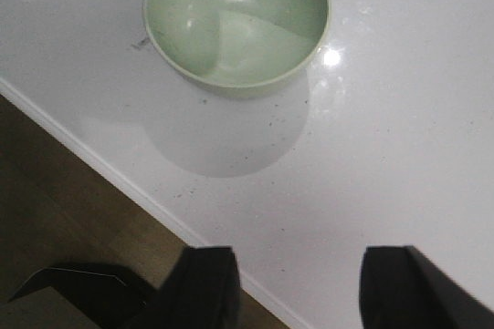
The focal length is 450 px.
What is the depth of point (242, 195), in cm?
33.9
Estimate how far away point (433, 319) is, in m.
0.085
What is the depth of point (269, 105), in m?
0.364
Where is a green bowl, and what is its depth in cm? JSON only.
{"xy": [236, 19], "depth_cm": 38.7}
